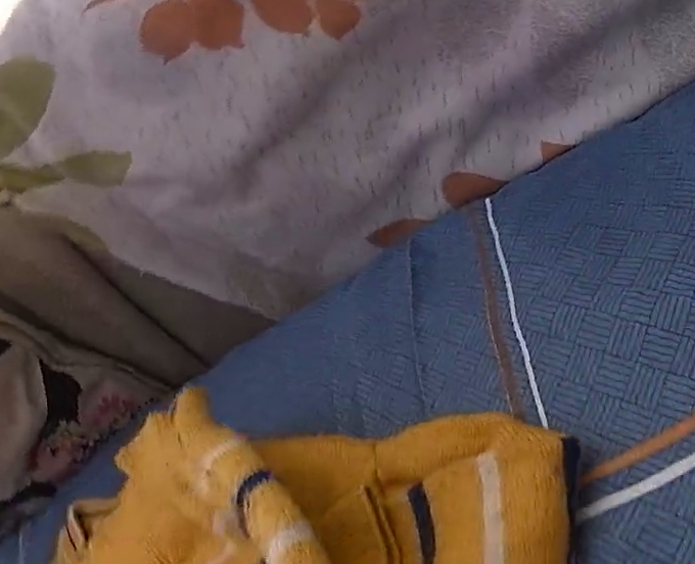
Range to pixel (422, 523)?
149 mm.
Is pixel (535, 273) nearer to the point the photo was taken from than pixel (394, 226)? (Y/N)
Y.
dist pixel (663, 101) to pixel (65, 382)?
349 mm.
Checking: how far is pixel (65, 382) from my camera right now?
356 mm.
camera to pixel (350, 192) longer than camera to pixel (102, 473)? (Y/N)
N.
